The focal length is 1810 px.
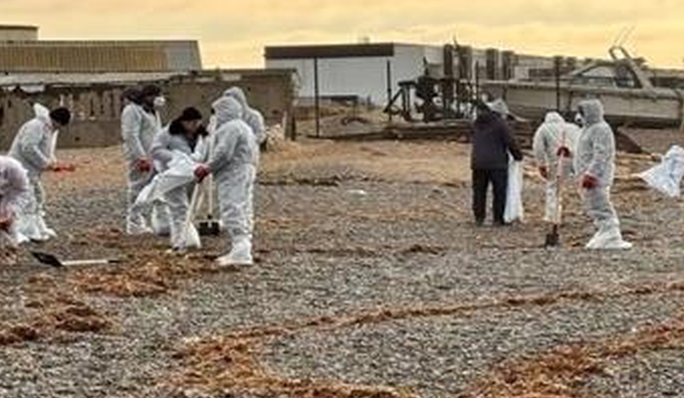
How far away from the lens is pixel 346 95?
58187mm

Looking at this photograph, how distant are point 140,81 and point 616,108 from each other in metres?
13.7

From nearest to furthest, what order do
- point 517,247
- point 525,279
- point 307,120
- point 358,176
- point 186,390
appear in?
point 186,390
point 525,279
point 517,247
point 358,176
point 307,120

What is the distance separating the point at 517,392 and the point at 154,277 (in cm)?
696

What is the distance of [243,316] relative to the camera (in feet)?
50.4

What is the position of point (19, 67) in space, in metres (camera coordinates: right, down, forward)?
(-9.06, -3.69, 50.55)

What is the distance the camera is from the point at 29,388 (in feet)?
38.2

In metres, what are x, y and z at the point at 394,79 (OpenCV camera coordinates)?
(1.62, -3.70, 56.59)

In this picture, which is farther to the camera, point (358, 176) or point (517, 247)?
point (358, 176)

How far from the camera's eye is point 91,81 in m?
43.1

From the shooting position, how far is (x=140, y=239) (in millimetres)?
21774

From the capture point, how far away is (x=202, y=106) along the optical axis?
41.7 m

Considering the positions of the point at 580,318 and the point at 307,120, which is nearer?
the point at 580,318

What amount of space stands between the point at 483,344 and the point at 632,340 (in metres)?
1.10

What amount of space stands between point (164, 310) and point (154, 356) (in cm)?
252

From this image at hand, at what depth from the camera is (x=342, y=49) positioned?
5807 centimetres

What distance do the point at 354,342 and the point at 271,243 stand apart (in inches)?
325

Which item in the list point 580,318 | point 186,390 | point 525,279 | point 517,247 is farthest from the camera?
point 517,247

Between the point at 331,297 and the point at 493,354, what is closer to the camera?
the point at 493,354

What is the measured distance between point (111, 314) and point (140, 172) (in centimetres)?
631

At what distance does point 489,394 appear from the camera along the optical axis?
11389mm

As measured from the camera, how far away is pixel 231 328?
14642 millimetres

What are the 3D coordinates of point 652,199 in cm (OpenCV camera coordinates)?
(497, 0, 2928)
